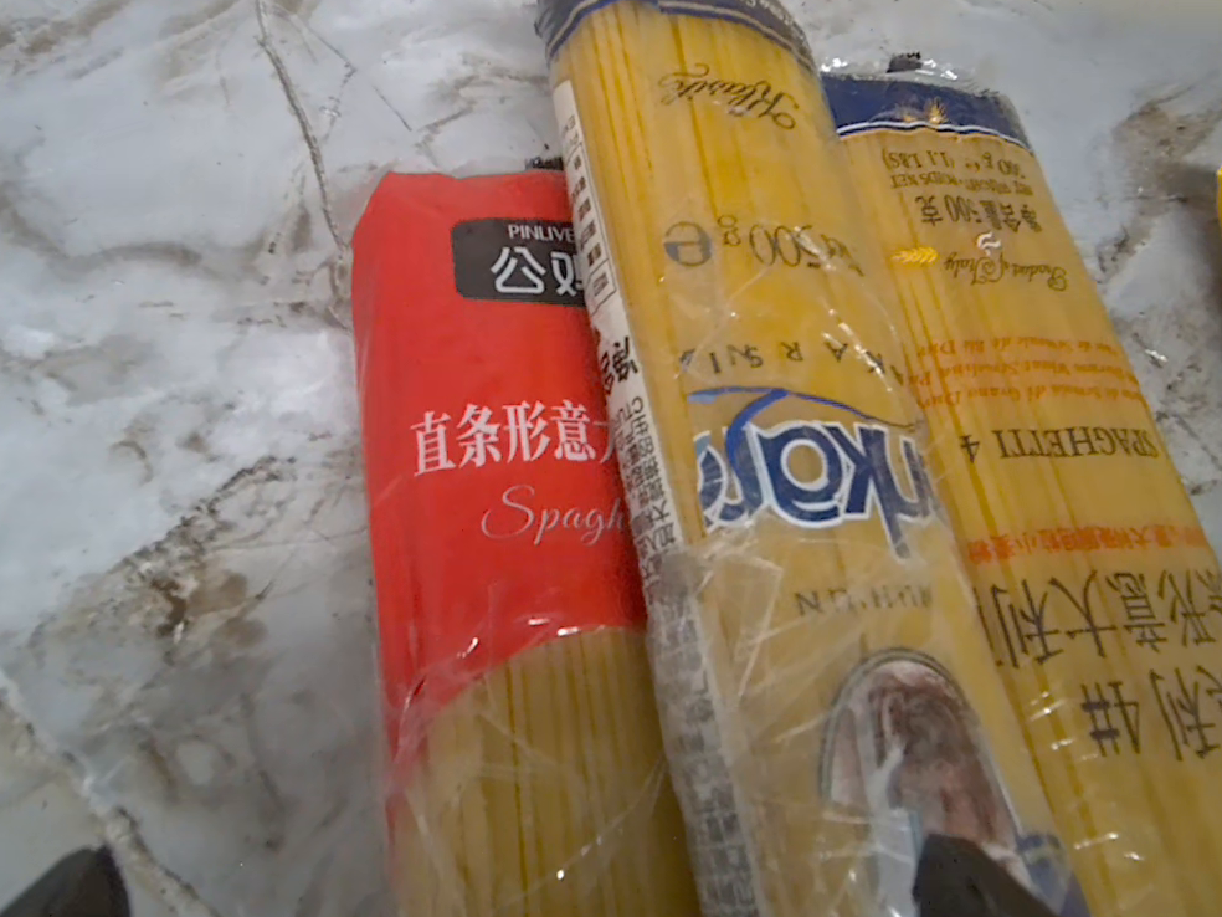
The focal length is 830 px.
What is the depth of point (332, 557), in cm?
17.8
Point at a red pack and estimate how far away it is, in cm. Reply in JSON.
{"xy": [497, 502], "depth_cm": 15.1}
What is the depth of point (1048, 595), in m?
0.158
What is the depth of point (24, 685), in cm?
16.2
